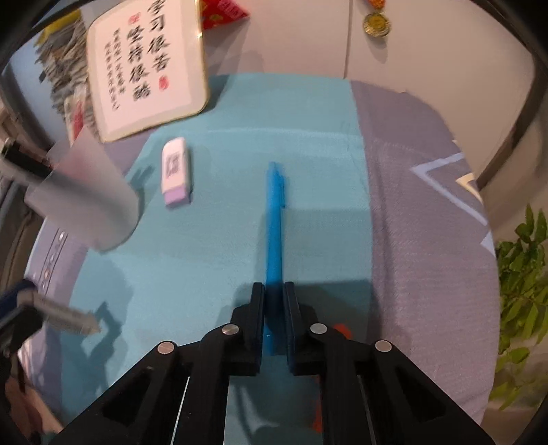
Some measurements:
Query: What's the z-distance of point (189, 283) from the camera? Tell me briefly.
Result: Maybe 133 mm.
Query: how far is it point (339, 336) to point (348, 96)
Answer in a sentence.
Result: That's roughly 291 mm.
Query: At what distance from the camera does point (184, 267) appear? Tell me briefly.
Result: Estimated at 139 mm.
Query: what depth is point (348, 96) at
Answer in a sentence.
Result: The camera is 233 mm from point (348, 96).
